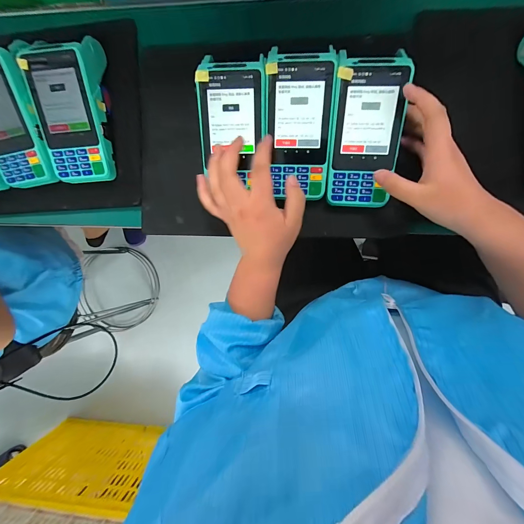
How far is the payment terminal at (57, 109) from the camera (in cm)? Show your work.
Edge pixels: (57, 43), (69, 183)
Actual size ≈ 17.3 cm
Size in pixels = sqrt((69 - 57)^2 + (183 - 43)^2) = 141 px
Focal length ≈ 270 px
Depth = focal length * actual size / size in pixels = 270 * 17.3 / 141 = 33.1 cm
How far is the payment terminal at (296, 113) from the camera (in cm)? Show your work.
Edge pixels: (308, 53), (308, 200)
Actual size ≈ 17.5 cm
Size in pixels = 200 - 53 = 147 px
Depth = focal length * actual size / size in pixels = 270 * 17.5 / 147 = 32.1 cm
